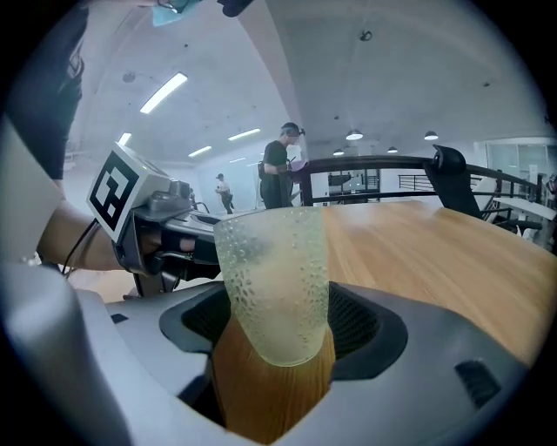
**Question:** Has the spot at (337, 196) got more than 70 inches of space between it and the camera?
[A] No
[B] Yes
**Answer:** A

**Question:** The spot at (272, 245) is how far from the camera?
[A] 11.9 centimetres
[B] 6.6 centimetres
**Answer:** B

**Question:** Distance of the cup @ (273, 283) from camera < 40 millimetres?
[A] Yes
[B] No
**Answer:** B

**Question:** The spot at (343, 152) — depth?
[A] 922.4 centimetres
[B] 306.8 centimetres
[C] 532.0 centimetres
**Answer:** C

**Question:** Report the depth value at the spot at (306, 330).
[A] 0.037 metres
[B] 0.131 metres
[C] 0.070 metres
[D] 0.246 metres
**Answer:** C

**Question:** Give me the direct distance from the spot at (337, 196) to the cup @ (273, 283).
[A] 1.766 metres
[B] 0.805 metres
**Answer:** B

